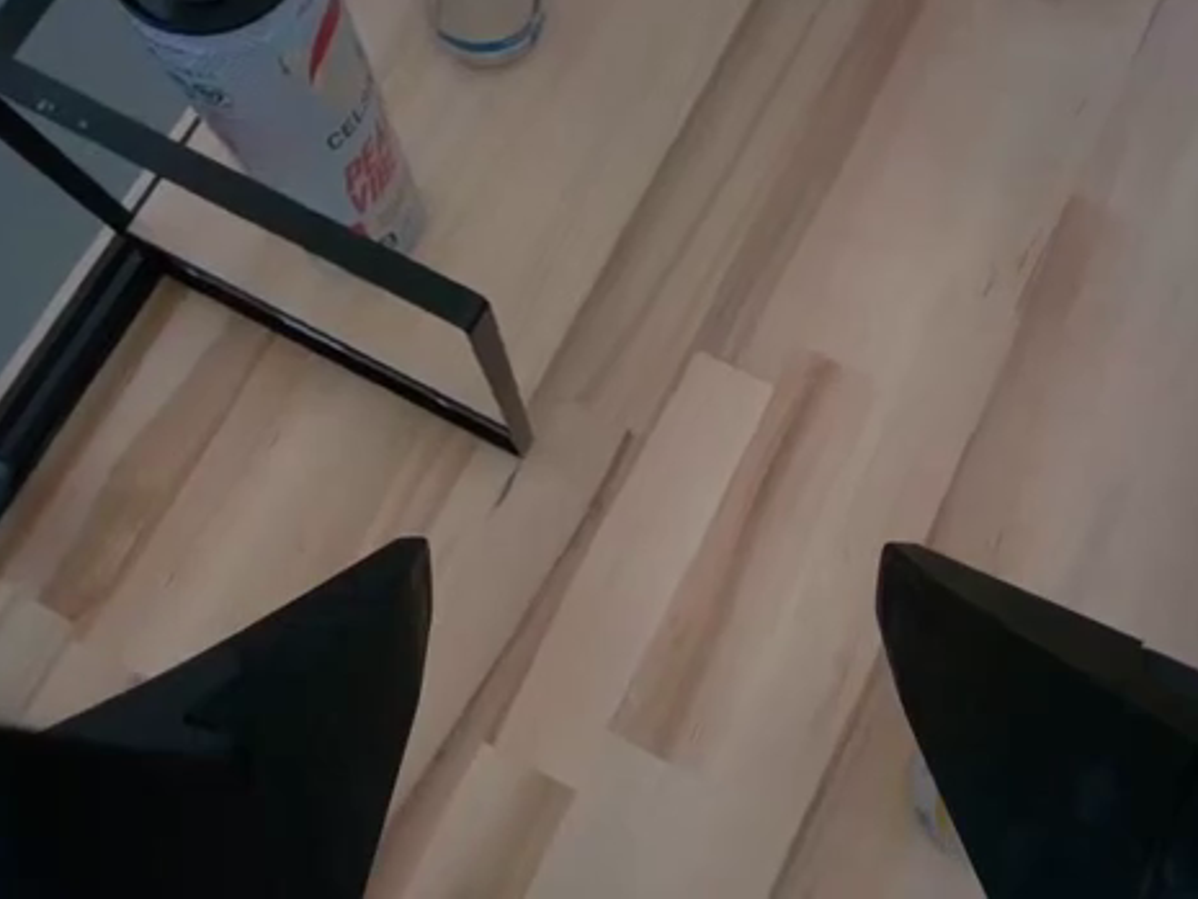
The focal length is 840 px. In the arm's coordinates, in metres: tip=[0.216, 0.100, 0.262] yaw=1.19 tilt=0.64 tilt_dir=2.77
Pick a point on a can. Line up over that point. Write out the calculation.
Can: at (248, 32)
Spot straight below the gripper: (633, 661)
Error right in the image ≈ -0.103 m
Error up in the image ≈ 0.153 m
Image right, in the arm's axes = (cos(yaw), sin(yaw)) = (cos(1.19), sin(1.19)) = (0.372, 0.928)
Image up, in the arm's axes = (-sin(yaw), cos(yaw)) = (-0.928, 0.372)
Move = error right × image right + error up × image up = -0.103 × (0.372, 0.928) + 0.153 × (-0.928, 0.372) = (-0.180, -0.039) m
New position = tip + move = (0.216, 0.100) + (-0.180, -0.039) = (0.036, 0.061) m
Length of the move = √((-0.180)² + (-0.039)²) = 0.184 m
Already lined up (within 0.02 m)? 0.184 ≥ 0.02, so no
